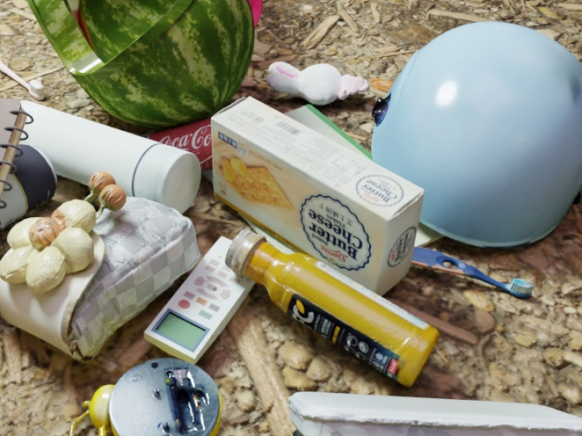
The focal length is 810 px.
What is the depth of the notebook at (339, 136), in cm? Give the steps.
Opposite edges: (299, 106), (435, 241)
Real span across the line of sight ≈ 20.4 cm
Span in pixels = sqrt((435 - 299)^2 + (241 - 106)^2) = 192 px
Depth = focal length * real span / span in pixels = 810 * 20.4 / 192 = 86.1 cm
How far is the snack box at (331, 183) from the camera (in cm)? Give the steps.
Opposite edges: (212, 138), (414, 246)
Real span across the line of sight ≈ 21.6 cm
Span in pixels = sqrt((414 - 212)^2 + (246 - 138)^2) = 229 px
Depth = focal length * real span / span in pixels = 810 * 21.6 / 229 = 76.4 cm
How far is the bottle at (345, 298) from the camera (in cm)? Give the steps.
Opposite edges: (230, 247), (427, 361)
Real span across the line of sight ≈ 19.3 cm
Span in pixels = sqrt((427 - 230)^2 + (361 - 247)^2) = 228 px
Depth = focal length * real span / span in pixels = 810 * 19.3 / 228 = 68.6 cm
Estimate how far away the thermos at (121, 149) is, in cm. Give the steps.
Opposite edges: (25, 131), (199, 187)
Real span across the line of sight ≈ 18.9 cm
Span in pixels = sqrt((199 - 25)^2 + (187 - 131)^2) = 183 px
Depth = focal length * real span / span in pixels = 810 * 18.9 / 183 = 83.7 cm
